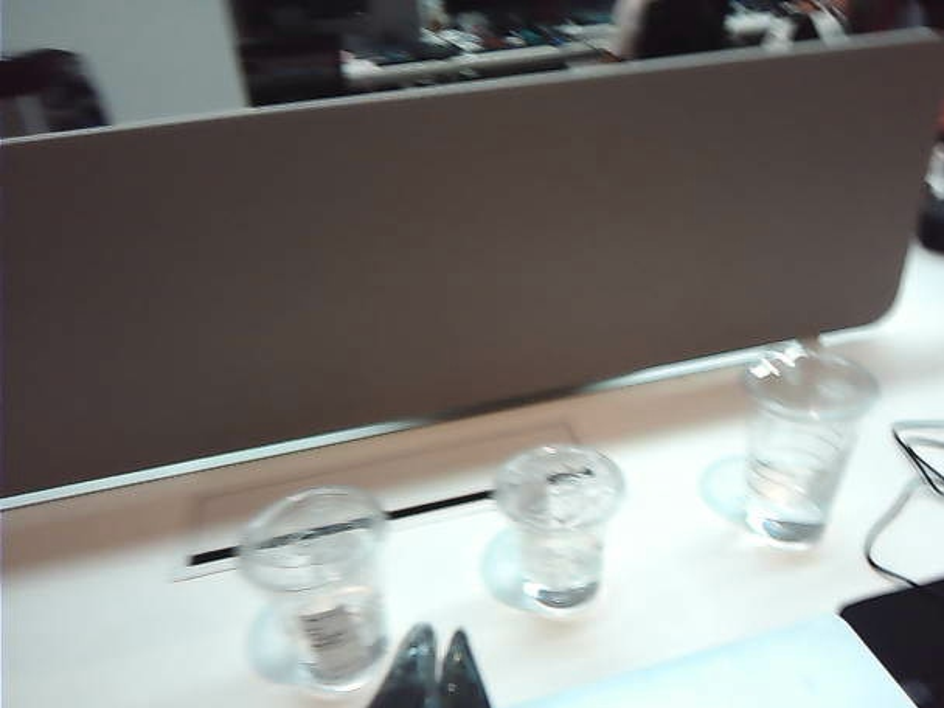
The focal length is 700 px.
Q1. What is the forward (approach-axis) distance from the jaw tips to the cup at (308, 550)? Use cm.
A1. 27.9

Q2. left or right for the cup at (308, 550)
A2. left

